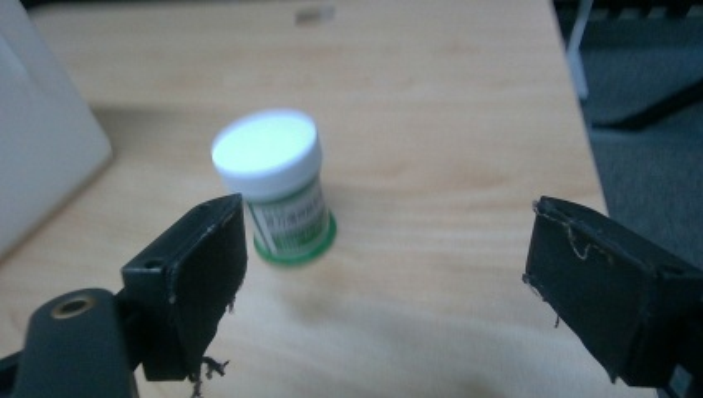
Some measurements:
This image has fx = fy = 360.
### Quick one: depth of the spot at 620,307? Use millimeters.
around 67 mm

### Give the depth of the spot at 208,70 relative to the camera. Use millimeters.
around 335 mm

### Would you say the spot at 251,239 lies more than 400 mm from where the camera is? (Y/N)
N

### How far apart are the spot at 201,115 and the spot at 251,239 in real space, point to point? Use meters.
around 0.147 m

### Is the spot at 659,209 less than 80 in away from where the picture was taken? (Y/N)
Y

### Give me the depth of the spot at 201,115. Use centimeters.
around 27.4 cm

